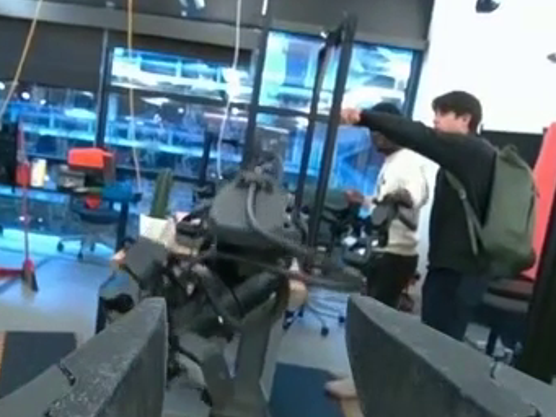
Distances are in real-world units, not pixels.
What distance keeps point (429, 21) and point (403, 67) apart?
544 millimetres

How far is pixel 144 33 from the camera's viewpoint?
17.484 ft

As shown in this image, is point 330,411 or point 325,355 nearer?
point 330,411

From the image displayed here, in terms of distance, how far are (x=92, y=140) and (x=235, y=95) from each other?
1545 mm

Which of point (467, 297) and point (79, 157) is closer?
point (467, 297)

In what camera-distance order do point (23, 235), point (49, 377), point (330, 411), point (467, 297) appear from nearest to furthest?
point (49, 377)
point (467, 297)
point (330, 411)
point (23, 235)

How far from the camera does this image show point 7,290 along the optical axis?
389.8 centimetres

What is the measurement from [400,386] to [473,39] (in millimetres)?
6358

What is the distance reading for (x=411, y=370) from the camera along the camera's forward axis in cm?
8.0

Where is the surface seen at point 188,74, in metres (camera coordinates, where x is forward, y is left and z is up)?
(5.390, 0.936, 1.377)

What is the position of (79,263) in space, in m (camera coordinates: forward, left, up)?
(4.969, 1.963, -0.536)

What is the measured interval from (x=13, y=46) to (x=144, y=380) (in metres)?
5.837

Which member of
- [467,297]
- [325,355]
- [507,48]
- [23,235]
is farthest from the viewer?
[507,48]

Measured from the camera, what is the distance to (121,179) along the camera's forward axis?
5217mm

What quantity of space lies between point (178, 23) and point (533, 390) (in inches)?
227.55

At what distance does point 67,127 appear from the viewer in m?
5.131

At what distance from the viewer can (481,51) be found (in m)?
5.812

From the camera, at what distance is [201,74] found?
5.422 m

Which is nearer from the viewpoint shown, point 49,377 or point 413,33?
point 49,377

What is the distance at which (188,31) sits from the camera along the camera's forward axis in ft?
17.862

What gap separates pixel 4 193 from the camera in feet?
16.117

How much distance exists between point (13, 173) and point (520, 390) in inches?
204.05

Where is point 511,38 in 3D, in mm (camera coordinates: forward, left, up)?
(5687, -2302, 1704)
